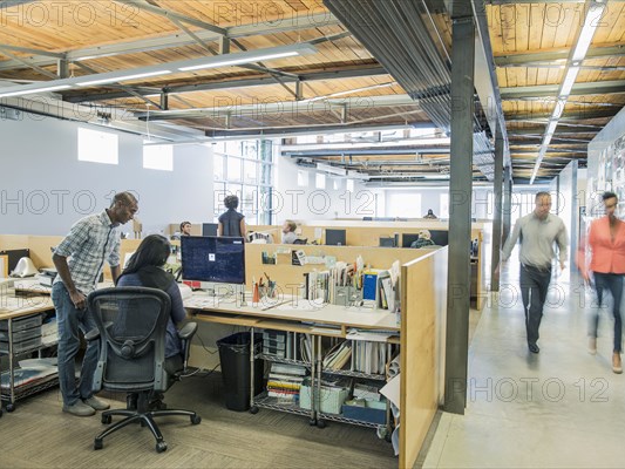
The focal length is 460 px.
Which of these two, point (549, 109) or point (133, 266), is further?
point (549, 109)

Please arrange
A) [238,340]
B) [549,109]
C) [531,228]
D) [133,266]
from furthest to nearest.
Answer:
[549,109]
[531,228]
[238,340]
[133,266]

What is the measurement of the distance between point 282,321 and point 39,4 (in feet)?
10.8

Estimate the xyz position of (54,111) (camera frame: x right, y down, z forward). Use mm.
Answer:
(-3828, -1821, 6996)

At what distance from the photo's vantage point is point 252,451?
2.74 metres

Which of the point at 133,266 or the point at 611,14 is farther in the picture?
the point at 611,14

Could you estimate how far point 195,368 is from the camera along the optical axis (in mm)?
4120

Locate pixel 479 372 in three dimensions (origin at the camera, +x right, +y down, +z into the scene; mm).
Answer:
(1420, 1175, 3889)

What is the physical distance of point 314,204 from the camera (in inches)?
637

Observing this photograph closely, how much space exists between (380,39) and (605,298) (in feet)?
10.5

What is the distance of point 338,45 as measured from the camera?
465 centimetres

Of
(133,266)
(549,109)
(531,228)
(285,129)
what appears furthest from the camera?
(285,129)

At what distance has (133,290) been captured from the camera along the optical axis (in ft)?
8.69

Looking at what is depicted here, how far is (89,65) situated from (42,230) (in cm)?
281

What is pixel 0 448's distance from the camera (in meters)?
2.79

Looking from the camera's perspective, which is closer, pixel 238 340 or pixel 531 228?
pixel 238 340

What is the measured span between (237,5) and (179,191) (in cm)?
628

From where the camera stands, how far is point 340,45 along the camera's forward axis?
4641mm

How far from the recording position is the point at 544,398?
3385 mm

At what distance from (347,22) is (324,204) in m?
14.2

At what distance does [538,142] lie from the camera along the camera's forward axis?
31.6 ft

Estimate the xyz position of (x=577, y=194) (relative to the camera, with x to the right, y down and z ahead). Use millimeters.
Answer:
(6616, -1010, 11301)

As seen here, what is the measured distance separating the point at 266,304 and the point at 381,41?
198cm
